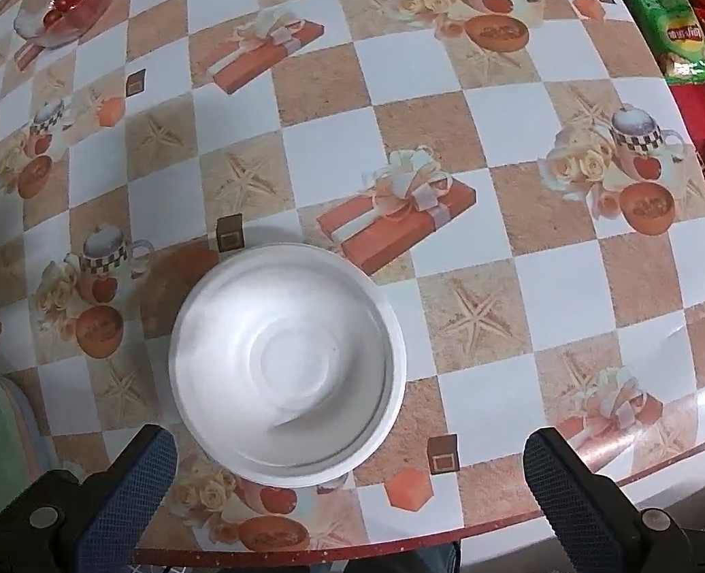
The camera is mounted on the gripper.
**Question:** Tell me how far into the scene the point at x=87, y=399 sits, measured from the camera. I need it in m. No need to be exact.
**Answer:** Approx. 0.28 m

**Question:** Tell me how far into the scene the point at x=461, y=171 sits, measured from the camera. I need it in m. No need to be exact.
**Answer:** Approx. 0.28 m

**Question:** Tell me how far into the scene the point at x=195, y=548 sits, measured from the camera. I need it in m. No need to be exact.
**Answer:** Approx. 0.26 m

**Question:** Tell me how far into the scene the point at x=470, y=309 sits, measured from the camera. I need it in m. No need to be exact.
**Answer:** Approx. 0.27 m

